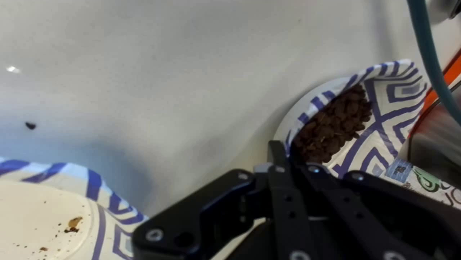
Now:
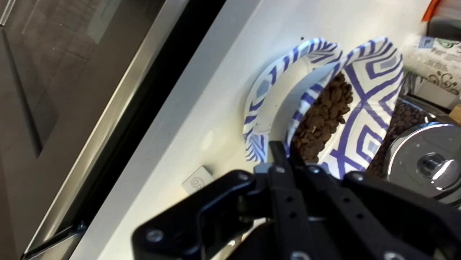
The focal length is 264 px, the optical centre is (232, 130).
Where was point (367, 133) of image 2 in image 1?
moved
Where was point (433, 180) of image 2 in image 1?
out of view
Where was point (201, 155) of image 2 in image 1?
out of view
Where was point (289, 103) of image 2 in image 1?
moved
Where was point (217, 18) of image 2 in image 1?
out of view
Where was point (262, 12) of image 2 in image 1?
out of view
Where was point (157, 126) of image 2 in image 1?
out of view
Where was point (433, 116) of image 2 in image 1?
out of view
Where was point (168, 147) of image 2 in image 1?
out of view
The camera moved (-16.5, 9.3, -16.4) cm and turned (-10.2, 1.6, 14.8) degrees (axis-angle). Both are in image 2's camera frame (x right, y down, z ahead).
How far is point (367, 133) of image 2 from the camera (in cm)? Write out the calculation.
Match in image 1: it moved, so can't triangulate
Depth ≈ 22.1 cm
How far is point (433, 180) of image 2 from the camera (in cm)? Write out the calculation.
Match in image 1: out of view, so can't triangulate
Depth ≈ 37.7 cm
